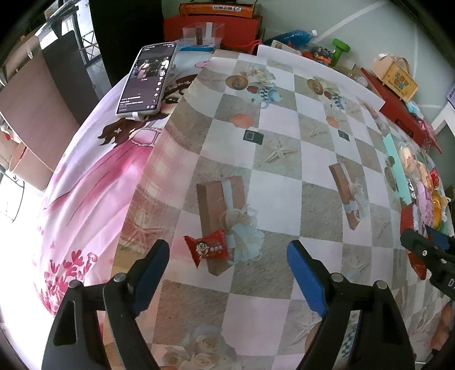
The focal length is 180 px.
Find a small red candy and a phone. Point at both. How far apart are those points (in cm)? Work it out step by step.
Small red candy: at (209, 248), depth ≈ 15.9 cm
Phone: at (146, 79), depth ≈ 21.2 cm
Gap across the image ≈ 25.9 cm
Depth gap = 21.2 - 15.9 = 5.3 cm
Distance = √(gap across the image² + depth gap²) = √(25.9² + 5.3²) = 26.4 cm
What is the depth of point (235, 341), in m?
0.12
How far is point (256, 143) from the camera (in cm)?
21.3
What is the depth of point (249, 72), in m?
0.28
